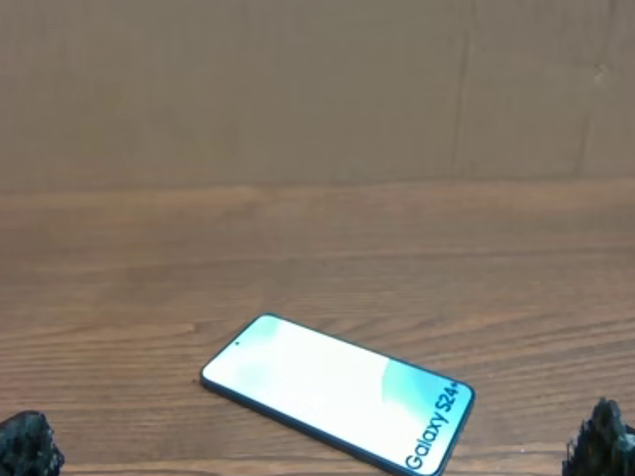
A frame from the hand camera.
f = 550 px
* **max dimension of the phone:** 15.7 centimeters.
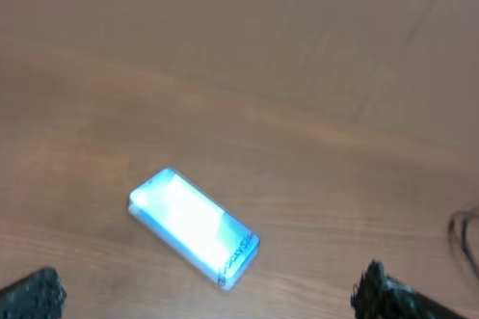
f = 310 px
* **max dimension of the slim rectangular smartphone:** 15.9 centimeters.
